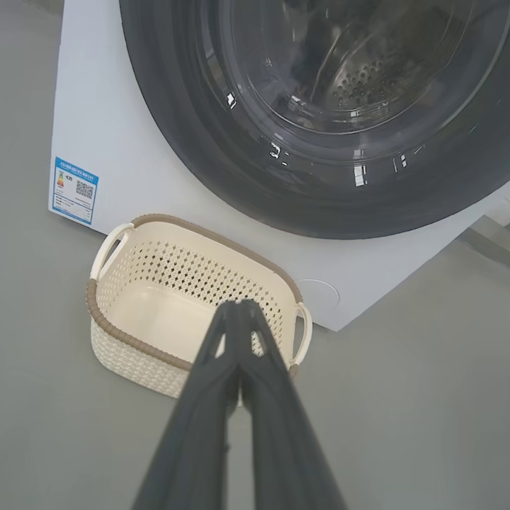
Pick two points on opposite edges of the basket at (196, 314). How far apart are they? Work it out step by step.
Real size ≈ 22.9 cm
Edges: (163, 393), (228, 241)
Apparent size = √((228 − 163)² + (393 − 241)²) = 165 px
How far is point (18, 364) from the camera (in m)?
0.41
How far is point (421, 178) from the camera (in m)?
0.40
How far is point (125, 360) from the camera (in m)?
0.41
